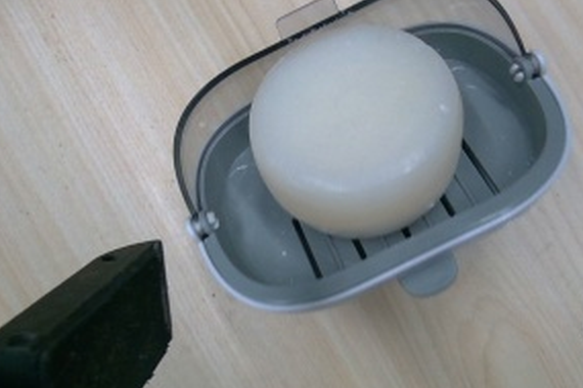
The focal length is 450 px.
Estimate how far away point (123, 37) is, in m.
0.194
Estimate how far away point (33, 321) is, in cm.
6.2
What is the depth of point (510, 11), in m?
0.192
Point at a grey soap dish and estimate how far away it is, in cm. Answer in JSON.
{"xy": [244, 237], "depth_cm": 17.3}
